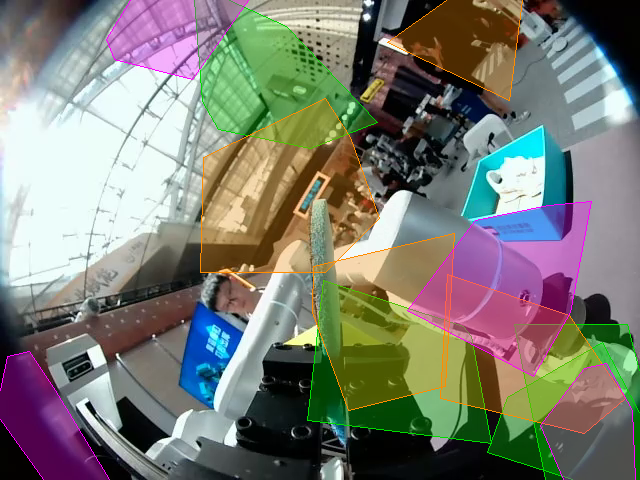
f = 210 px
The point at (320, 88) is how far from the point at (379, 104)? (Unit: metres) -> Roughly 1.81 metres
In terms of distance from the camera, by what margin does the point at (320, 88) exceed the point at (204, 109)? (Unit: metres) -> Roughly 1.67 metres
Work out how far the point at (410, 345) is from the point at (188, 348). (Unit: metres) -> Roughly 1.47 metres
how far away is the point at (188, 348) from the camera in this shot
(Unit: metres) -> Roughly 1.13 metres
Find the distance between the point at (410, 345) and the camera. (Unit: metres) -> Roughly 0.78 metres
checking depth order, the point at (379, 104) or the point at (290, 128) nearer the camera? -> The point at (379, 104)
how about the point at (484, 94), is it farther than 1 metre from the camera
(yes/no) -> Yes
